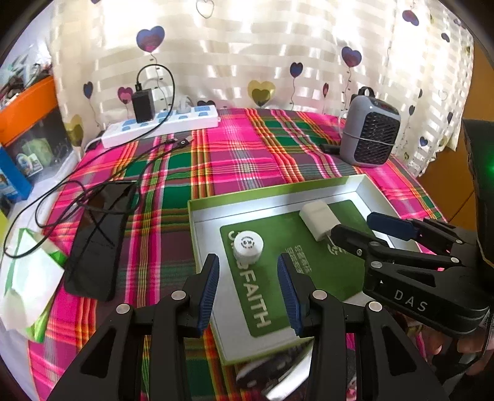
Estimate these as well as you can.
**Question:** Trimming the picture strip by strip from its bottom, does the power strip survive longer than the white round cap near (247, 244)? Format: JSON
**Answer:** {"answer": "yes"}

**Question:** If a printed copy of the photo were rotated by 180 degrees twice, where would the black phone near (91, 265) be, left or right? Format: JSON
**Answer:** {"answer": "left"}

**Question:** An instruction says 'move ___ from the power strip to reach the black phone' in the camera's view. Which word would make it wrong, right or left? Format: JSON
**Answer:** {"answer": "right"}

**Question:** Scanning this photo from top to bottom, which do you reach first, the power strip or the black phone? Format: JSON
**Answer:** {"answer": "the power strip"}

